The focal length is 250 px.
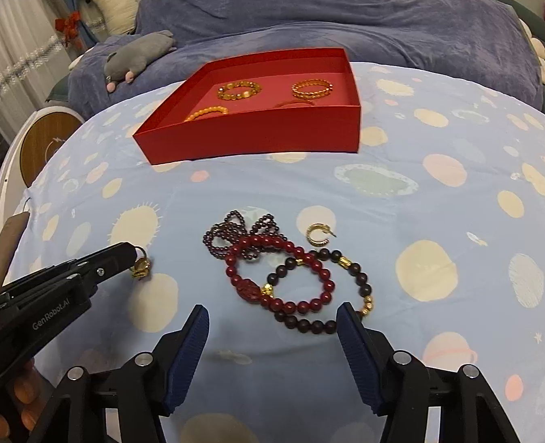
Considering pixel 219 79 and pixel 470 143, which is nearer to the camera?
pixel 470 143

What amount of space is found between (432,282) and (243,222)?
141 millimetres

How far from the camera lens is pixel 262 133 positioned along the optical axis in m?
0.23

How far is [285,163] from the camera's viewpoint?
0.23m

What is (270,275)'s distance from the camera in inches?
6.34

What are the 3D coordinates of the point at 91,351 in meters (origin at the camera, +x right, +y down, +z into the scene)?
(-0.152, 0.103, 0.148)

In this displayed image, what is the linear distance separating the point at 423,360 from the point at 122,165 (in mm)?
390

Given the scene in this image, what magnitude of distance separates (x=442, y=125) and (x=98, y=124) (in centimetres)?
69.4

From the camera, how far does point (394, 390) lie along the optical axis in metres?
0.06

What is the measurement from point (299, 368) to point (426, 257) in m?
0.11

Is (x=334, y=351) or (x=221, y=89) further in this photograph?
(x=221, y=89)

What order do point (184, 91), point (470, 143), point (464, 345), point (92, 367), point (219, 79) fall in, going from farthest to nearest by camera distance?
point (219, 79), point (184, 91), point (470, 143), point (92, 367), point (464, 345)

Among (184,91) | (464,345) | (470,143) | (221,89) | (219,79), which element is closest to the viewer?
(464,345)

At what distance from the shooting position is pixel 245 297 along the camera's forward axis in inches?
5.94

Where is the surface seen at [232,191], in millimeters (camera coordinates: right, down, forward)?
(-35, -27, 222)

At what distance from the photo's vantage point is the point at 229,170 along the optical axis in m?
0.24

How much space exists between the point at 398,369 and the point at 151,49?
1.41 metres

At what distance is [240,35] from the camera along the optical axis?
936 millimetres

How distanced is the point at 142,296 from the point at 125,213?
0.11m

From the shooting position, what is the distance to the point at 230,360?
0.13 m

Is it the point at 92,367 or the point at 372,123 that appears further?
the point at 372,123

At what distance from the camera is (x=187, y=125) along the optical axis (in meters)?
0.23

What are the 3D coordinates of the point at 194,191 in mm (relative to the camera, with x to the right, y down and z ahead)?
(-74, -30, 233)
